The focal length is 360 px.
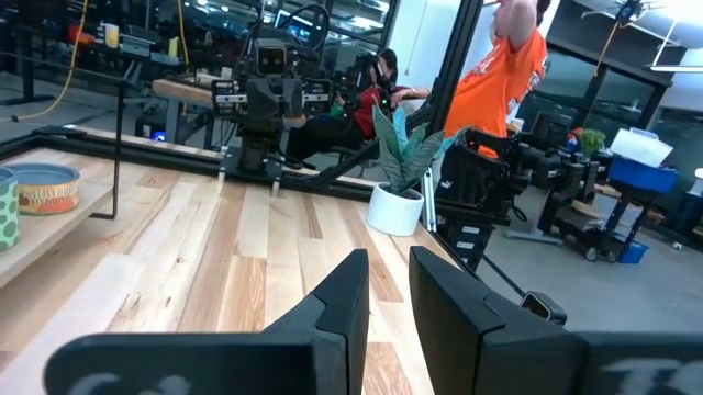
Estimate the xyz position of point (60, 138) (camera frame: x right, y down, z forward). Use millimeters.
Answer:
(-538, -115, 644)

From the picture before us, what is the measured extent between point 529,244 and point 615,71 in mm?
2445

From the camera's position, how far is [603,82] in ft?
13.870

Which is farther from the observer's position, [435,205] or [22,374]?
[435,205]

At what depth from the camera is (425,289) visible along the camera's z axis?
8.6 centimetres

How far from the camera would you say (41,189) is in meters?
0.344

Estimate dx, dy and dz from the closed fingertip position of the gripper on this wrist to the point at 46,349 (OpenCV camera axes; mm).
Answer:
(-245, 94, 159)

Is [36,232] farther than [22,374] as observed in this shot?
Yes

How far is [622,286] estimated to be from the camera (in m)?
3.127

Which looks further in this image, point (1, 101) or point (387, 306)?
point (1, 101)

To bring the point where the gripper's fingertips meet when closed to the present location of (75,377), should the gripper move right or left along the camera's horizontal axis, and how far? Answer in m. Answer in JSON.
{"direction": "left", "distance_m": 0.039}

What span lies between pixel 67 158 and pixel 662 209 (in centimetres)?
541.3

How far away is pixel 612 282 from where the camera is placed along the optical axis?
315.5 cm

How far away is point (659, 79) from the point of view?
164.71 inches

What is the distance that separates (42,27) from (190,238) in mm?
3939

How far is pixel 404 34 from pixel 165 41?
2156mm

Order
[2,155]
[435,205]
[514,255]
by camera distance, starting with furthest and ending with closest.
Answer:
[514,255] > [435,205] > [2,155]

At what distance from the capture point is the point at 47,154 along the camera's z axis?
0.605m

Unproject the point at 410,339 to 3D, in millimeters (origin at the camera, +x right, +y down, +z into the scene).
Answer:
(60, 150, 386)

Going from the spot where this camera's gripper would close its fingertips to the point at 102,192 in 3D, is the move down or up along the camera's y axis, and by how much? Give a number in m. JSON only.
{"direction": "up", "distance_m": 0.030}

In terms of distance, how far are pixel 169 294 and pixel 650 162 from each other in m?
4.145

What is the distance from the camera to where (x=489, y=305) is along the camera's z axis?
6.8cm

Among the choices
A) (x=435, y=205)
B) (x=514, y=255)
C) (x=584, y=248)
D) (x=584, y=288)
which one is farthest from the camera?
(x=584, y=248)

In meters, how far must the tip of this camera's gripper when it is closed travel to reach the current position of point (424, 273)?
0.024

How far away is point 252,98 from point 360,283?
506 mm

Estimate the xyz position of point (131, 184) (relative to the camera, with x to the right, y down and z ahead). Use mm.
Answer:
(-368, -27, 581)

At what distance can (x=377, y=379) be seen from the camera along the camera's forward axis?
32.2 centimetres
